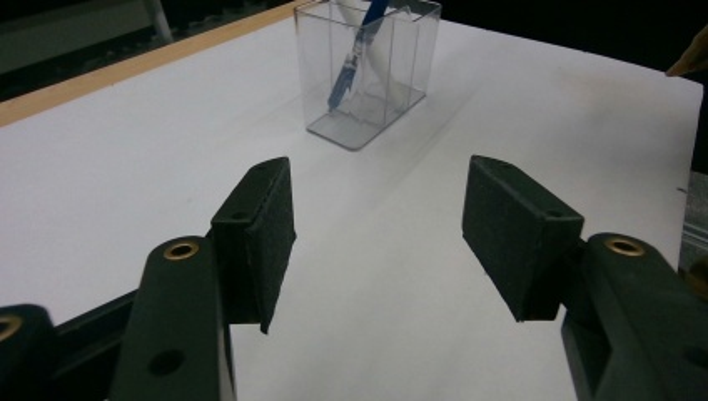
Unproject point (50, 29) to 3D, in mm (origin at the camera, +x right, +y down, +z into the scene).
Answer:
(-1153, -653, 1370)

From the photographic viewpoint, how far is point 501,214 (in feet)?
0.294

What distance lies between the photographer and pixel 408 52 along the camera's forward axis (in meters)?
0.298

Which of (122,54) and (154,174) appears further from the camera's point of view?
(122,54)

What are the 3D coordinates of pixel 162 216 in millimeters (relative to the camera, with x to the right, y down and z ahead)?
(-134, 11, 254)

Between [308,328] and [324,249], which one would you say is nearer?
[308,328]

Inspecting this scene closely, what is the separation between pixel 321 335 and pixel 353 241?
6.6 centimetres

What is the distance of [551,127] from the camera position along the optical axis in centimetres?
33.4

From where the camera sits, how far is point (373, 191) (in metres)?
0.273

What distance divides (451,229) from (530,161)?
11.0 centimetres

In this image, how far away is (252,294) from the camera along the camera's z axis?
0.263ft

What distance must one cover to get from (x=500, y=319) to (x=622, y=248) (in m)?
0.142

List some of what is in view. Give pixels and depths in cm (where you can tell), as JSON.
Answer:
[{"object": "blue pen-like stick", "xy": [351, 57], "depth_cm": 25.3}, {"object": "clear plastic box", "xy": [368, 71]}]

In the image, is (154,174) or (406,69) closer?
(154,174)

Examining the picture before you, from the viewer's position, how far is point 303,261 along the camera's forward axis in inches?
8.97

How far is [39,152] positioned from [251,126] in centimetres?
17.5

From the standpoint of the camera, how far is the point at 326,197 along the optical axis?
0.268m

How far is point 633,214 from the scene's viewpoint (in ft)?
0.847
